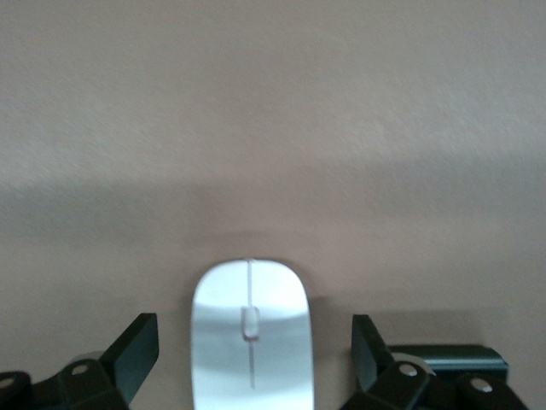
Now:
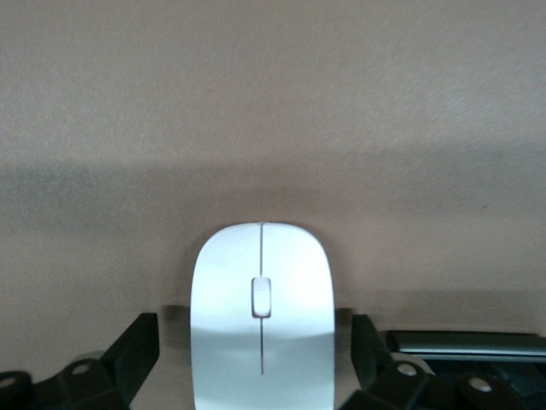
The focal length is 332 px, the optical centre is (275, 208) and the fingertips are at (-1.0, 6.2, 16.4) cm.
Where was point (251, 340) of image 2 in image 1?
[243, 359]
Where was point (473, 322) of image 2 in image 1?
[430, 337]
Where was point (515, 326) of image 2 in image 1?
[464, 339]
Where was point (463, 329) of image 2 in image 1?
[422, 343]
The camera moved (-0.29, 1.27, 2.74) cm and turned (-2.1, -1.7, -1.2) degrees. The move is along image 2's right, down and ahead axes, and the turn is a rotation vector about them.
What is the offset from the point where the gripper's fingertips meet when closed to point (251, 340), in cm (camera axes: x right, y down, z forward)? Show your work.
Same point in image 1: (243, 359)
Lens distortion: small
With the camera's turn undone = (243, 359) rotated by (2.1, 1.7, 1.2) degrees = (250, 344)
Parallax in y = 344 − 340 = 4 px, too small to triangulate
Depth by eye ≈ 12.3 cm
Right of the camera = (x − centre x) × depth ÷ focal length = (251 − 275) × 12.3 ÷ 332 = -0.9 cm
Down from the camera = (y − centre y) × depth ÷ focal length = (340 − 208) × 12.3 ÷ 332 = 4.9 cm
Offset = (right, down, depth) − fingertips = (-0.9, 4.9, 12.3) − (-1.0, 6.2, 16.4) = (0.1, -1.3, -4.1) cm
Is that point where the fingertips would close? maybe
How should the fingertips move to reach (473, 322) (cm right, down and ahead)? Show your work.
Same point in image 1: (430, 337)
Lens distortion: small
With the camera's turn undone = (430, 337) rotated by (2.1, 1.7, 1.2) degrees = (437, 328)
Parallax in x = 437 − 473 = -36 px
Pixels from centre = 437 − 275 = 162 px
Depth = (focal length × move right − pixels from centre × move ahead) ÷ parallax = (332 × (-0.29) − 162 × 2.74) ÷ (-36) = (-96.28 − 443.88) ÷ (-36) = -540.16 ÷ (-36) = 15.0 cm
Right of the camera ≈ 9.1 cm
Down from the camera ≈ 5.2 cm
Offset = (right, down, depth) − fingertips = (9.1, 5.2, 15.0) − (-1.0, 6.2, 16.4) = (10.1, -1.0, -1.4) cm
Is that point where the fingertips would close? no
